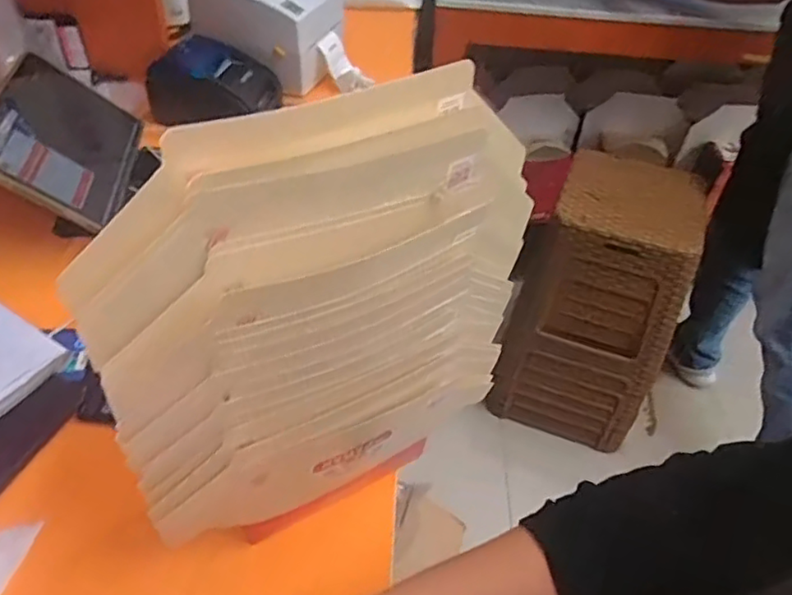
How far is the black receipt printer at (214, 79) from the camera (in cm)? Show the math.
Edge pixels: (147, 99), (277, 77)
True size ≈ 21.2 cm
Size in pixels = √((277 − 147)² + (99 − 77)²) = 132 px
Focal length ≈ 630 px
Distance from the camera = focal length × true size / size in pixels = 630 × 21.2 / 132 = 101.2 cm
